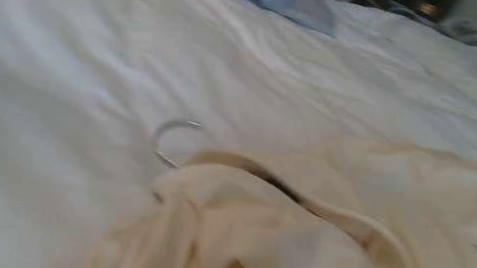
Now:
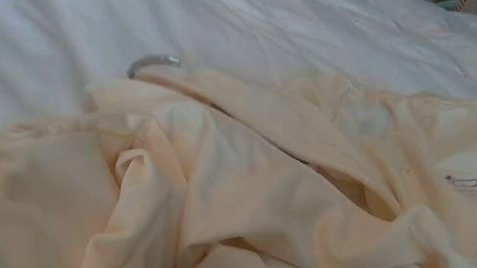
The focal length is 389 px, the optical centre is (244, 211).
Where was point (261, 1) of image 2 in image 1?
[298, 59]
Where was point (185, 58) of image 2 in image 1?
[236, 132]
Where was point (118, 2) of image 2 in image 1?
[178, 79]
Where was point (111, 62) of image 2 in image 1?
[177, 143]
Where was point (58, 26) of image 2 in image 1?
[133, 110]
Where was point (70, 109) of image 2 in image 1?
[151, 196]
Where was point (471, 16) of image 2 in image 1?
out of view
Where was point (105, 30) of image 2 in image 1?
[170, 110]
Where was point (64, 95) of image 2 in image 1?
[145, 183]
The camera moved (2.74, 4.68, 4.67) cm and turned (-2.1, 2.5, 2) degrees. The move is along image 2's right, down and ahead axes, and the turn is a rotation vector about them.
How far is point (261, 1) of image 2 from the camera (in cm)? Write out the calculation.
Match in image 1: (298, 59)
Lens distortion: small
With the camera's turn undone = (298, 59) rotated by (2.1, -2.5, -2) degrees = (276, 42)
Parallax in y = 42 - 1 = 41 px
Pixels from centre = 42 - 211 = -169 px
Depth = (focal length · move down - pixels from centre · move ahead) / parallax = (389 · 4.68 - (-169) · 4.67) / 41 = (1820.52 - (-789.23)) / 41 = 2609.75 / 41 = 63.7 cm
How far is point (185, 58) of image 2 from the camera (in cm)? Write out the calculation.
Match in image 1: (236, 132)
Lens distortion: small
With the camera's turn undone = (236, 132) rotated by (2.1, -2.5, -2) degrees = (216, 117)
Parallax in y = 117 - 58 = 59 px
Pixels from centre = 117 - 211 = -94 px
Depth = (focal length · move down - pixels from centre · move ahead) / parallax = (389 · 4.68 - (-94) · 4.67) / 59 = (1820.52 - (-438.98)) / 59 = 2259.5 / 59 = 38.3 cm
